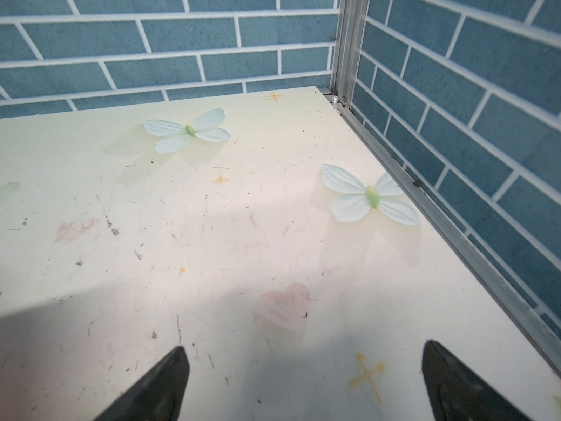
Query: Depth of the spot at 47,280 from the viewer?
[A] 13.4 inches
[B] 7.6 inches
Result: [B] 7.6 inches
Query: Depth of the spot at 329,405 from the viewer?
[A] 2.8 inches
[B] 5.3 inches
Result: [B] 5.3 inches
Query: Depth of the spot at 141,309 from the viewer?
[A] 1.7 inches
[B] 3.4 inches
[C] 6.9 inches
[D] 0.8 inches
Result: [C] 6.9 inches
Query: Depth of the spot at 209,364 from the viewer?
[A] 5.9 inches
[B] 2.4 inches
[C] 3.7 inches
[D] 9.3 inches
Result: [A] 5.9 inches
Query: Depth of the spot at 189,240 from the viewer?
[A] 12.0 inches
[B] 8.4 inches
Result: [B] 8.4 inches
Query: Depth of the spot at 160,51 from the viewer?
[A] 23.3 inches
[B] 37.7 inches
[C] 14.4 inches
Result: [C] 14.4 inches
